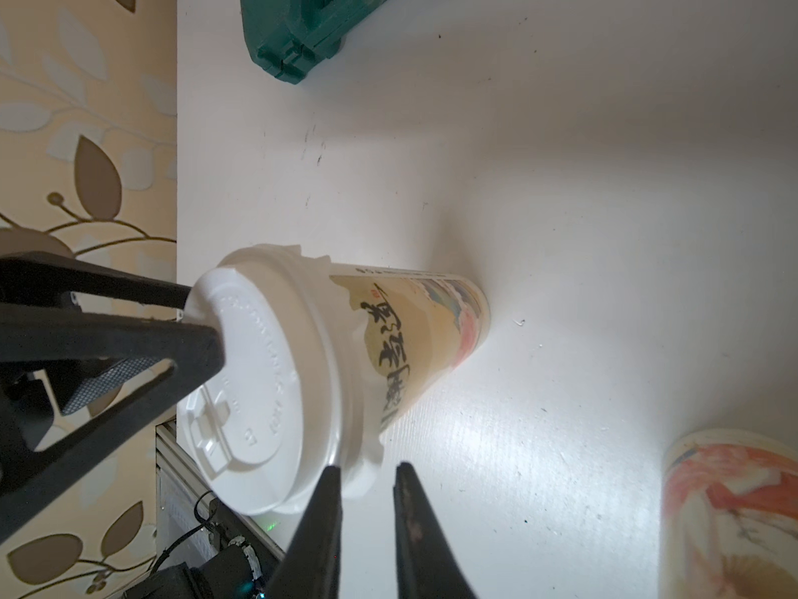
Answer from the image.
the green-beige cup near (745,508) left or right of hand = right
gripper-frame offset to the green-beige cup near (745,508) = 126 mm right, 21 mm down and 8 mm forward
